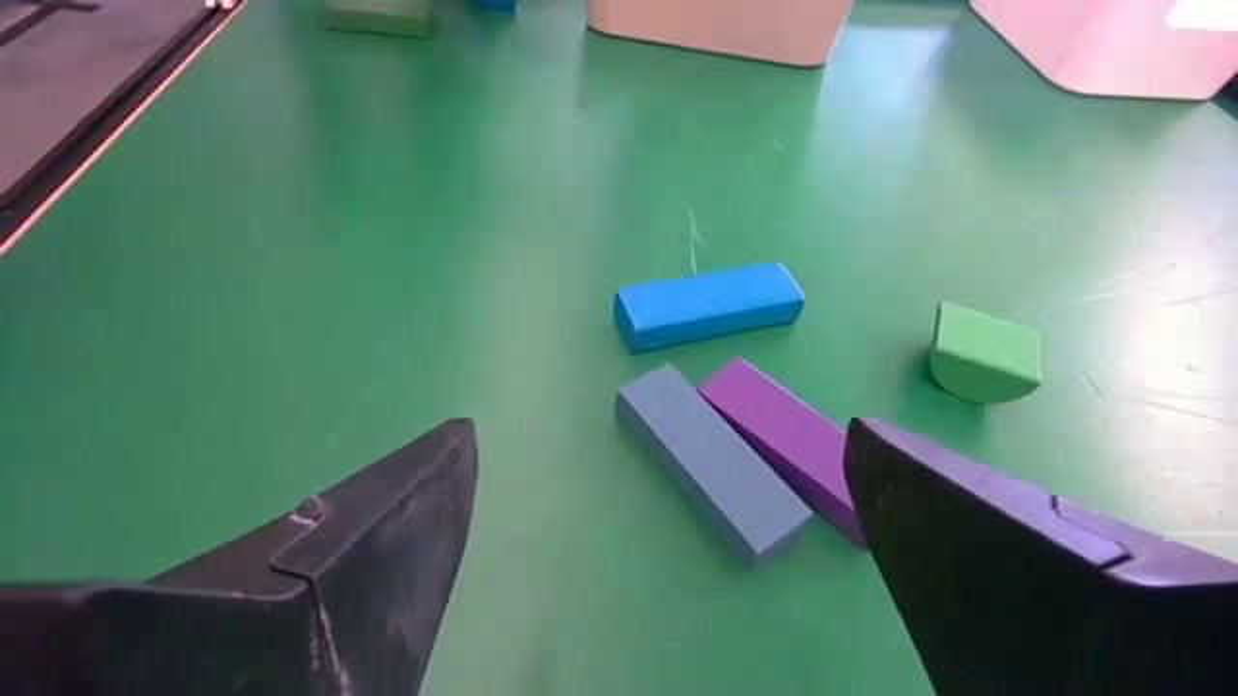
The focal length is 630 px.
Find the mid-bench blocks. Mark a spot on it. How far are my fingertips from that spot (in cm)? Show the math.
Where the fingertips would meet: pixel (679, 453), depth ≈ 10.9 cm
Mid-bench blocks: pixel (745, 418), depth ≈ 21.6 cm
Ahead = object depth - fingertip depth = 21.6 - 10.9 = 10.7 cm
Right of the fingertips ≈ 3.3 cm
Down from the fingertips ≈ 0.6 cm
Total distance = √(ahead² + right² + down²) = √(10.7² + 3.3² + 0.6²) = 11.2 cm
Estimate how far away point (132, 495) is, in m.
0.198
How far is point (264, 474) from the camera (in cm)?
20.6
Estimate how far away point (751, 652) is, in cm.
17.9
